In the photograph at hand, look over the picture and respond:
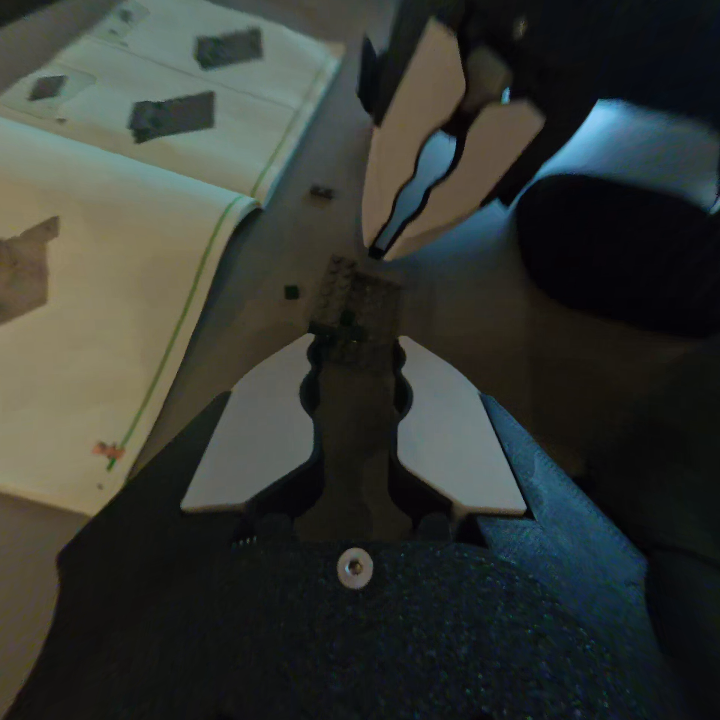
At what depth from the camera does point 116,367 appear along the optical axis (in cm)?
15.2

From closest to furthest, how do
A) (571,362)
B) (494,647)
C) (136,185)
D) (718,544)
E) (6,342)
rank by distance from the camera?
(494,647) < (718,544) < (6,342) < (136,185) < (571,362)

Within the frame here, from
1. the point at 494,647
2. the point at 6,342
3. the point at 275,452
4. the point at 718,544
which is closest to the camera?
the point at 494,647

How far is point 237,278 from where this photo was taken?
18.5 centimetres

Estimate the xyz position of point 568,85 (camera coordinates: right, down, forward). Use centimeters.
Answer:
(8.8, -11.6, 12.8)

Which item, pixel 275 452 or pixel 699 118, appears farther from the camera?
pixel 699 118

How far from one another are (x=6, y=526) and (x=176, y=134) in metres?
0.242

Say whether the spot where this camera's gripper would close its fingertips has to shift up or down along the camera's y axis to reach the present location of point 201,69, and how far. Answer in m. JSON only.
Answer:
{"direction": "up", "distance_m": 0.218}

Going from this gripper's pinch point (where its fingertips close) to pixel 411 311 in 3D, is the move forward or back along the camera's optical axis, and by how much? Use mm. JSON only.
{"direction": "forward", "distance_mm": 53}

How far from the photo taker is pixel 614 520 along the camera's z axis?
6.48 inches

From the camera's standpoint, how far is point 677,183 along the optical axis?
0.285 metres

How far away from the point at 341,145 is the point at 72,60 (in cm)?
20.0

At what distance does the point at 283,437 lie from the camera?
0.077 m

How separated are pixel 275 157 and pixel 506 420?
232 millimetres

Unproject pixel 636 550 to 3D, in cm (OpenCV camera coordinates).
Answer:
(13.1, 9.0, 14.2)

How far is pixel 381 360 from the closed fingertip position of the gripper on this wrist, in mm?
40

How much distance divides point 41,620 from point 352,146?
32.1 cm

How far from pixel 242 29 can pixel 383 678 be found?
0.409m

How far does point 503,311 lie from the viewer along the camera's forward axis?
207 mm

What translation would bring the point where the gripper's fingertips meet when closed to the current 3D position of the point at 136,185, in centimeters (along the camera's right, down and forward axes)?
(-12.5, -8.9, 2.6)

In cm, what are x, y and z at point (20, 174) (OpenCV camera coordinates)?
(-18.0, -9.8, 16.0)

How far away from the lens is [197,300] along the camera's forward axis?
0.532 feet

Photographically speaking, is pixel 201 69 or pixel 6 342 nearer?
pixel 6 342

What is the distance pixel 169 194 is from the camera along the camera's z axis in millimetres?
172

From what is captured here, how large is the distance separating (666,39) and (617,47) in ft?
0.294

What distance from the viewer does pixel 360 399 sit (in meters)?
0.172
